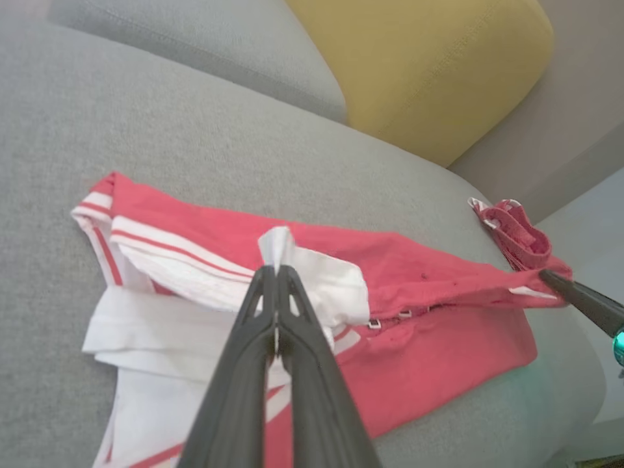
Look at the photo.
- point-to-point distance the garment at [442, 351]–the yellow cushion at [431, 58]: 58.4 centimetres
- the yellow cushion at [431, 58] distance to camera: 64.9 centimetres
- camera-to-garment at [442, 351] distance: 28.3 centimetres
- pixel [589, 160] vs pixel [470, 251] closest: pixel [470, 251]
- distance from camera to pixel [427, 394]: 24.1 centimetres
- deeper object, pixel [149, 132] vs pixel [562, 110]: pixel [562, 110]
